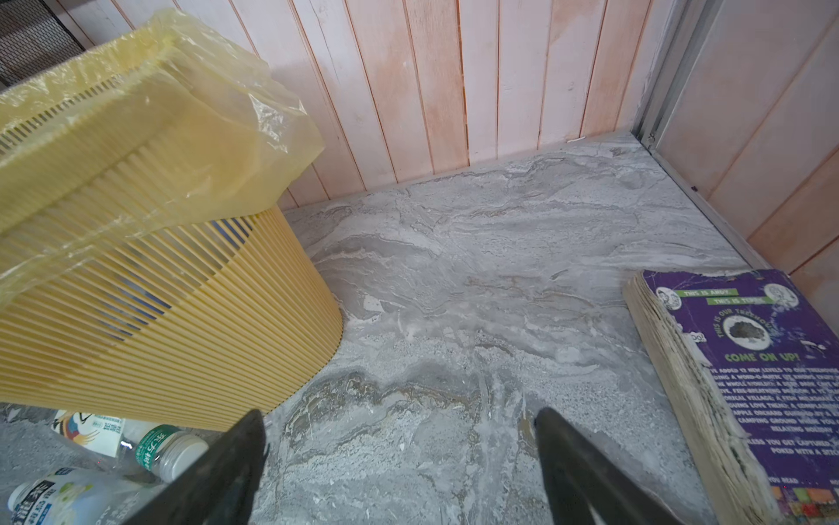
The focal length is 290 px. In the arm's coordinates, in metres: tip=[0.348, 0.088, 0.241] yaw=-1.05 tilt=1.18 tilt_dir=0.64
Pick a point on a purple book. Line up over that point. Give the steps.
Purple book: at (732, 320)
Going straight down, the gripper lands at: (465, 485)
Gap right in the image ≈ 0.252 m
Gap up in the image ≈ 0.103 m
Image right, in the arm's axes = (cos(yaw), sin(yaw)) = (cos(-1.05), sin(-1.05)) = (0.498, -0.867)
Image up, in the arm's axes = (-sin(yaw), cos(yaw)) = (0.867, 0.498)
Move = gap right * image right + gap up * image up = 0.252 * (0.498, -0.867) + 0.103 * (0.867, 0.498) = (0.215, -0.167) m
Target = tip + move = (0.348, 0.088) + (0.215, -0.167) = (0.563, -0.079) m
Distance to move = sqrt(0.215^2 + (-0.167)^2) = 0.272 m
Lined up before the move (within 0.02 m)? 0.272 >= 0.02, so no
